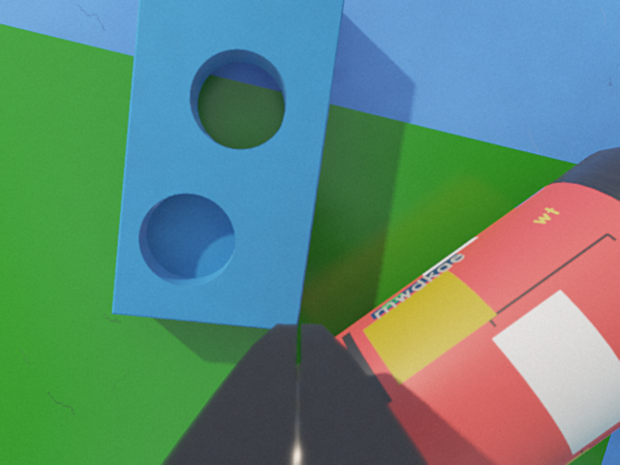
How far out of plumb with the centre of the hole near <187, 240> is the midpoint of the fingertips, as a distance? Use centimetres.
3
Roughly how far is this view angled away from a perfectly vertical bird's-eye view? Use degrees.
11
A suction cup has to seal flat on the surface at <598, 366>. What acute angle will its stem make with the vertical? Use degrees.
7
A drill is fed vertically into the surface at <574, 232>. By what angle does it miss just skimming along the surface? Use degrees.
33
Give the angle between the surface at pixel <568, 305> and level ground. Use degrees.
37
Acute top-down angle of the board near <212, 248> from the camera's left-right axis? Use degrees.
82
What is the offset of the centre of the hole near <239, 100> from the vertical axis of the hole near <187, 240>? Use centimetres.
4
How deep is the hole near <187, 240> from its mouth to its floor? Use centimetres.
1
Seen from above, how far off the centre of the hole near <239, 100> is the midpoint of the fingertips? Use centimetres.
5
